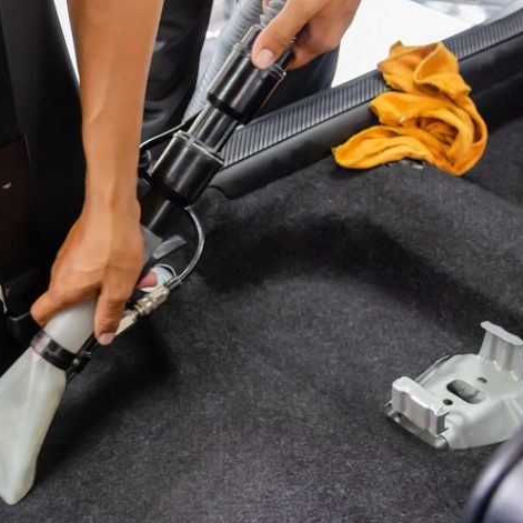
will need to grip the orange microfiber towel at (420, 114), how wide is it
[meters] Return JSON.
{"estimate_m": 0.188}
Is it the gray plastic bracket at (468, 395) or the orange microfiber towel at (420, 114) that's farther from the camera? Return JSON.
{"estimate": "orange microfiber towel"}
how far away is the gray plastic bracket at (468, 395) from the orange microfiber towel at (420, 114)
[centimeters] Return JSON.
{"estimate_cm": 42.5}
